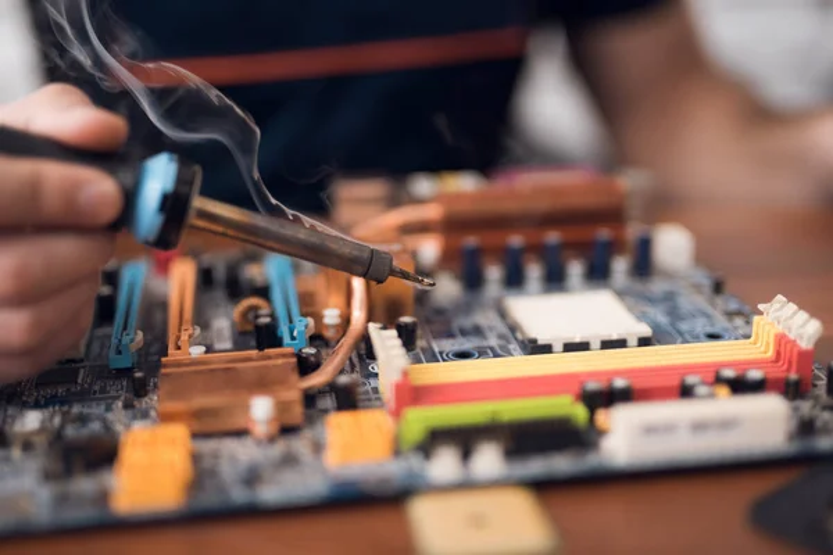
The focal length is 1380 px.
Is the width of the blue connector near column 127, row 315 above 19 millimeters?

No.

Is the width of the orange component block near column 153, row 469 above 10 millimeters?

Yes.

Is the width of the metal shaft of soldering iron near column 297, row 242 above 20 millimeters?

No.

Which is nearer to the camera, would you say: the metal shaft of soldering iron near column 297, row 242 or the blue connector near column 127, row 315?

The metal shaft of soldering iron is in front.

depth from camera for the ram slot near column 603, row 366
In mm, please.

Roughly 435 millimeters.

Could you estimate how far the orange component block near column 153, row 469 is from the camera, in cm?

It's 37.9 centimeters away.

